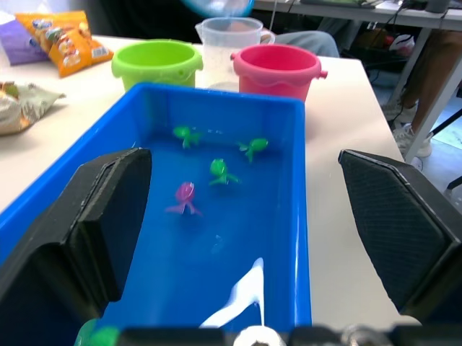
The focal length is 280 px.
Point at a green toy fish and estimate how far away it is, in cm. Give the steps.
Position in the image: (182, 132)
Endpoints: (173, 131), (197, 143)
Apparent span = √((197 - 173)² + (143 - 131)²) = 27 px
True span ≈ 3.3 cm
Depth = focal length · true span / apparent span = 280 · 3.3 / 27 = 34.2 cm
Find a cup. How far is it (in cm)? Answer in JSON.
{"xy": [138, 59], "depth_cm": 39.3}
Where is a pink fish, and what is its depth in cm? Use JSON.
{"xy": [185, 192], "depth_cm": 25.9}
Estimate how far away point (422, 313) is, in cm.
6.4
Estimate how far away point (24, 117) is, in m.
0.38
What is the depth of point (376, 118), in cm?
43.5
